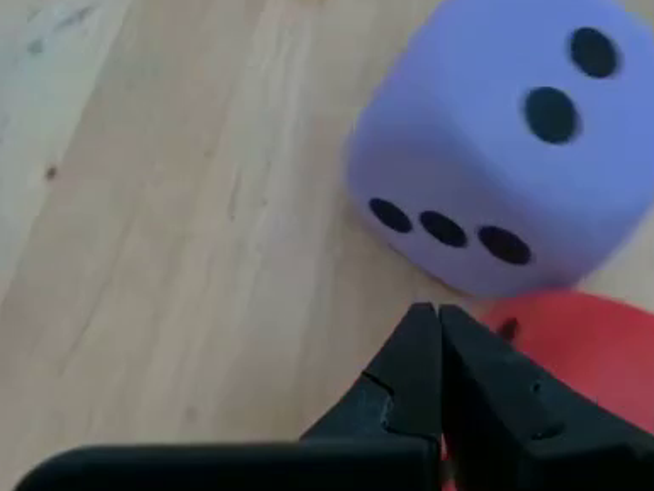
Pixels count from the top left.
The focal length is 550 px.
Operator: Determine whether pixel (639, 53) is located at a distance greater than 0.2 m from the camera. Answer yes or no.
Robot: no
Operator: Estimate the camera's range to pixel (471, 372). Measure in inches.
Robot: roughly 3.0 in
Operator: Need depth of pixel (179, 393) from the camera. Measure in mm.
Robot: roughly 178 mm
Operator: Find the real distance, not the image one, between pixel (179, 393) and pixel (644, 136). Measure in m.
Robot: roughly 0.154 m
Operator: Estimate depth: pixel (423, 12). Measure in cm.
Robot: roughly 23.4 cm
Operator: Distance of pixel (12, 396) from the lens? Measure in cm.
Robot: roughly 17.2 cm
